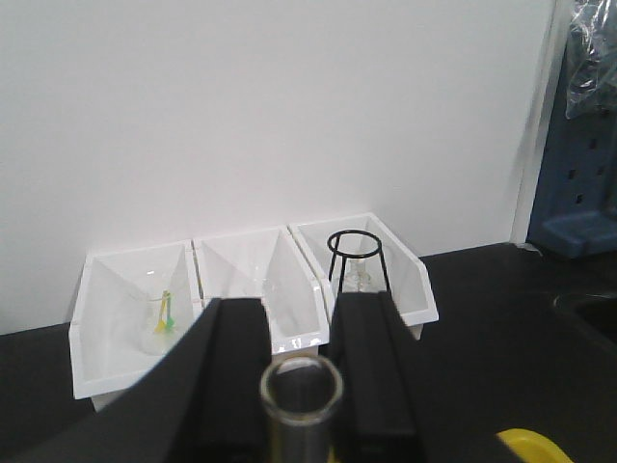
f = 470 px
more distant of the point at (145,417) / the point at (107,205): The point at (107,205).
farther object (the point at (278,260) | the point at (404,365)): The point at (278,260).
camera-nearest of the point at (308,449) and the point at (305,341): The point at (308,449).
estimated depth of the point at (190,287): 64.6 cm.
the point at (190,287) to the point at (308,449) straight line: 58.7 cm.
the point at (305,341) to the point at (404,365) dist: 54.8 cm.
the point at (107,205) distance from the point at (145,417): 68.9 cm.
